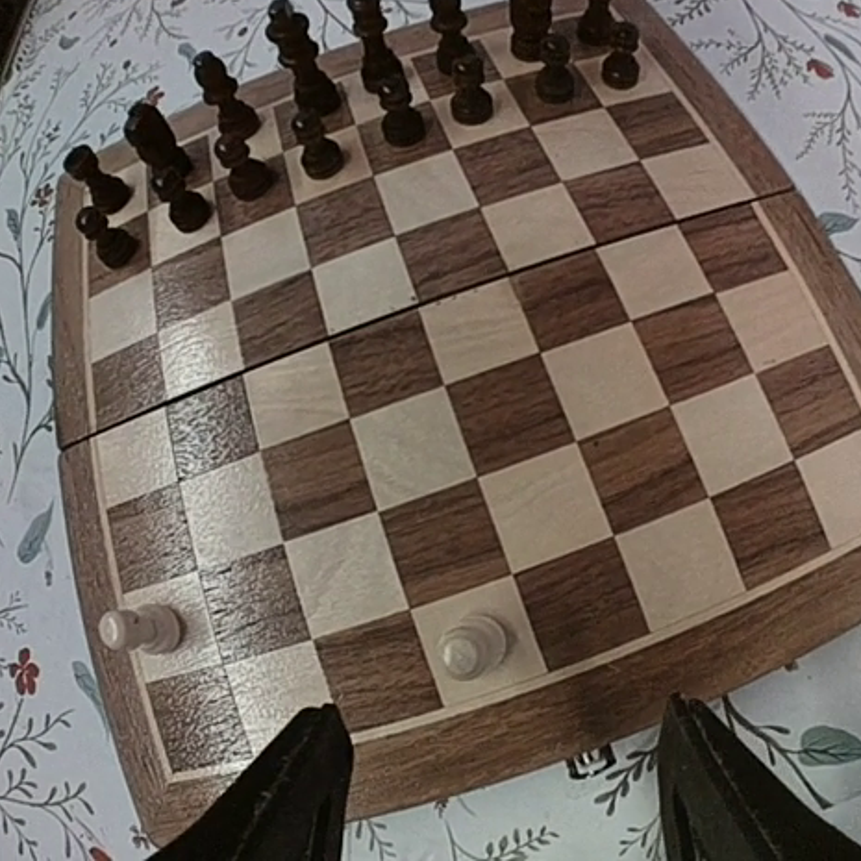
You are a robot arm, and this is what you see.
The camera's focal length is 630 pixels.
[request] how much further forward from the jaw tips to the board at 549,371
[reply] 4.5in
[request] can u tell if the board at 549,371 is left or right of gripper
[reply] Right
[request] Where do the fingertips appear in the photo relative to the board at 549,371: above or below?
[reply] Below
